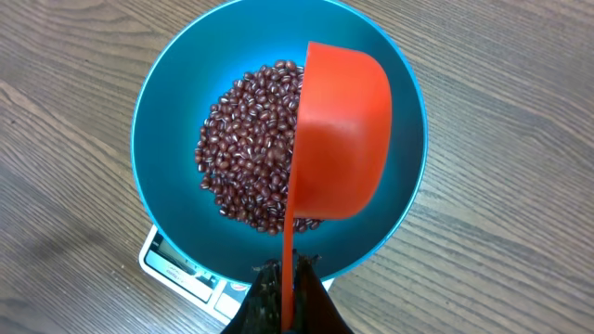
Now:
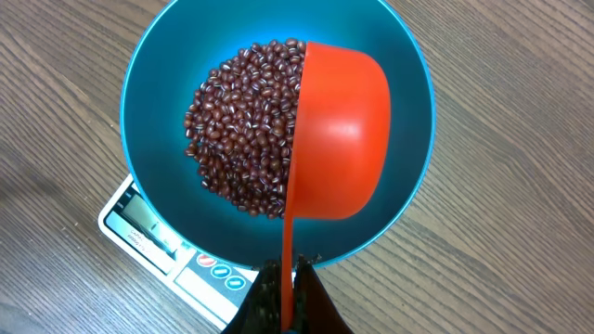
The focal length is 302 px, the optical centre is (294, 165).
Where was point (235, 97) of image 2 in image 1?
[236, 127]
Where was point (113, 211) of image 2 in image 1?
[150, 249]
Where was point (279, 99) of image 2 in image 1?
[277, 120]
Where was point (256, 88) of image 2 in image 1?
[254, 114]
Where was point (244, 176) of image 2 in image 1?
[258, 199]
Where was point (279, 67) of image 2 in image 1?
[272, 89]
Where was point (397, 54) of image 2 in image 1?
[377, 54]
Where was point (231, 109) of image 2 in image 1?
[234, 138]
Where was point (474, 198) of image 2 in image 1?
[504, 178]
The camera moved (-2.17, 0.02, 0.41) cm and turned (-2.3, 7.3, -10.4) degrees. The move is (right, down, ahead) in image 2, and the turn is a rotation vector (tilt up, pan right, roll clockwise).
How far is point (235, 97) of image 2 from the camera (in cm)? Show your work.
Same point in image 1: (236, 127)
Lens distortion: small
Corrected for the turn = (236, 127) rotated by (2.3, -7.3, 10.4) degrees = (204, 99)
Disparity in x = 204 - 235 = -31 px
Pixels from centre = 204 - 294 = -90 px
Depth = (focal length · move right - pixels from centre · move ahead) / disparity = (302 · (-2.17) - (-90) · 0.41) / (-31) = (-655.34 - (-36.9)) / (-31) = -618.44 / (-31) = 19.9 cm
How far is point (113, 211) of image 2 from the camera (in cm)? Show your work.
Same point in image 1: (150, 249)
Lens distortion: small
Corrected for the turn = (150, 249) rotated by (2.3, -7.3, 10.4) degrees = (88, 209)
Disparity in x = 88 - 113 = -25 px
Pixels from centre = 88 - 294 = -206 px
Depth = (focal length · move right - pixels from centre · move ahead) / disparity = (302 · (-2.17) - (-206) · 0.41) / (-25) = (-655.34 - (-84.46)) / (-25) = -570.88 / (-25) = 22.8 cm
